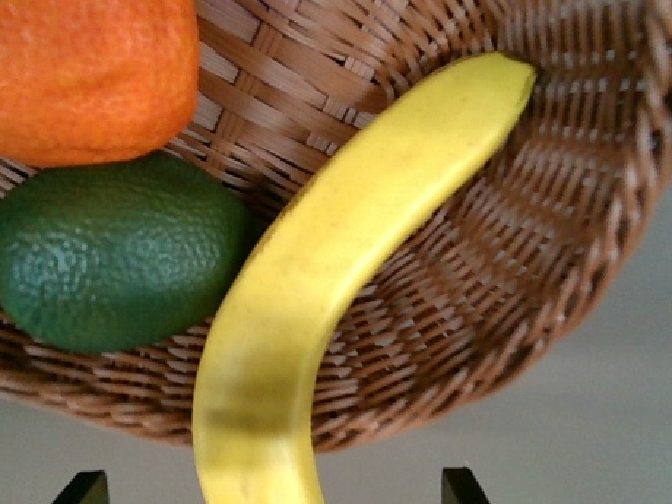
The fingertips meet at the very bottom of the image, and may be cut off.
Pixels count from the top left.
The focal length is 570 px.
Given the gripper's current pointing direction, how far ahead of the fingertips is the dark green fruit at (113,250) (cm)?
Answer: 1.1 cm
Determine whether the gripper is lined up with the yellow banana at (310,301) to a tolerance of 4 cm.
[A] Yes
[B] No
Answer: B
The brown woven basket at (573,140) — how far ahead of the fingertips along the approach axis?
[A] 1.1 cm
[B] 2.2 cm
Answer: B
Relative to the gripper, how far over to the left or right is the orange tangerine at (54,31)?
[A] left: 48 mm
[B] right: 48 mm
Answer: A
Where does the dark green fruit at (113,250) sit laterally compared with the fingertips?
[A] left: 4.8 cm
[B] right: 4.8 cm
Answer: A
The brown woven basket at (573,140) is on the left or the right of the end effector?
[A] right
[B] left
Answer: A
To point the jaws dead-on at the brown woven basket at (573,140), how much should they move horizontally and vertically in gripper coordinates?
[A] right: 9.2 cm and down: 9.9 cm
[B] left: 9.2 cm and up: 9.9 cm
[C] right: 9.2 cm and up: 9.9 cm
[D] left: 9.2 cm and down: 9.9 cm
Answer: C
